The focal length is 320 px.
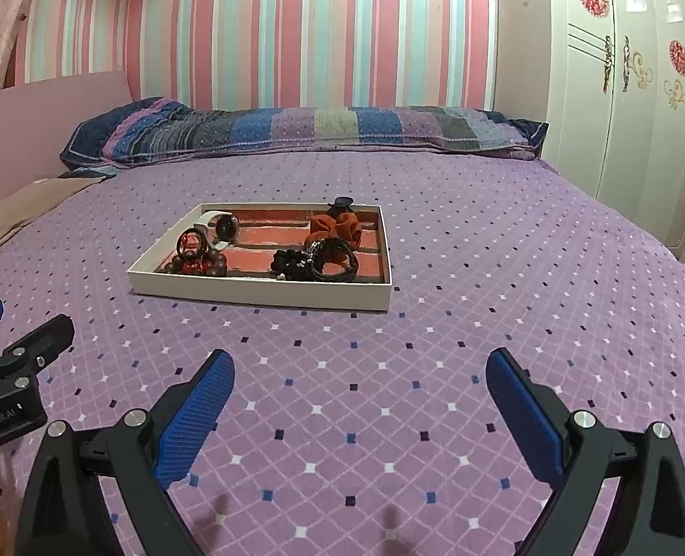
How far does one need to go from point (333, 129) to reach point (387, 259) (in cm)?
88.5

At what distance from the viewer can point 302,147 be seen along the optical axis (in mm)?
1089

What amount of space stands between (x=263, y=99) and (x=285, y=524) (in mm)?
1883

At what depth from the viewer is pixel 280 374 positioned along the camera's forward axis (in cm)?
26.4

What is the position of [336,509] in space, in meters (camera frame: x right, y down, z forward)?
(-0.006, 0.147, 0.164)

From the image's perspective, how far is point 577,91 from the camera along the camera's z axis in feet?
3.056

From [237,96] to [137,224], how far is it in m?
1.360

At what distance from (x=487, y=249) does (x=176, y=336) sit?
444mm

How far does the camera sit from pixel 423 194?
2.200ft

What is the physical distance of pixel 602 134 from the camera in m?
1.014

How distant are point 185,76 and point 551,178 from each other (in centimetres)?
197.5

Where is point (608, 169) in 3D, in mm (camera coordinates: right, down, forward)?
(1310, -522, 1100)

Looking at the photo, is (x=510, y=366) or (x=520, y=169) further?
(x=520, y=169)

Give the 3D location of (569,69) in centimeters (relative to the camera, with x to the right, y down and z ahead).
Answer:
(96.7, -88.8, 88.6)

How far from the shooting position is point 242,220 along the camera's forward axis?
1.800 ft

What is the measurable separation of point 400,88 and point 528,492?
6.016 ft

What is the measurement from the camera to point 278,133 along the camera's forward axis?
3.566 feet

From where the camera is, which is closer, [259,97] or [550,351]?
[550,351]

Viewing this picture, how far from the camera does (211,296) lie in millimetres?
350

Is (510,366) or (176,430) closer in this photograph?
(176,430)

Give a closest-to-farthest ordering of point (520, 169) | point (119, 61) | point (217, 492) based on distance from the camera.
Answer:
point (217, 492)
point (520, 169)
point (119, 61)

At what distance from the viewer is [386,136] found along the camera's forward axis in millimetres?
1097

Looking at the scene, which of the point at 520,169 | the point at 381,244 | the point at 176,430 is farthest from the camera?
the point at 520,169
